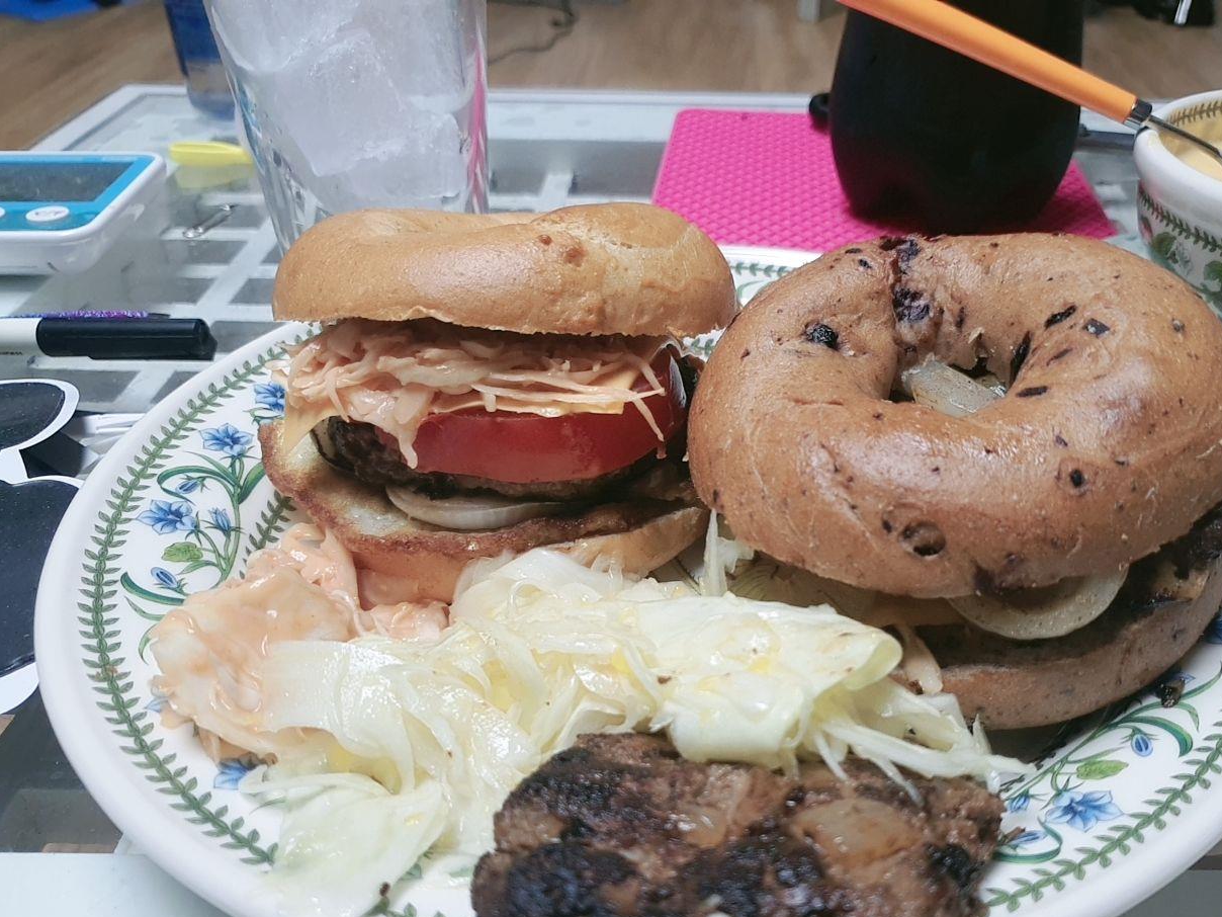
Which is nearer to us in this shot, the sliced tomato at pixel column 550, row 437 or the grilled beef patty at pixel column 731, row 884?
grilled beef patty
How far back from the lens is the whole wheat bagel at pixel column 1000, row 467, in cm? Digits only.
23.6
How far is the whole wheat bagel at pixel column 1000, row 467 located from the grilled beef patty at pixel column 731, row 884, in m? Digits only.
0.087
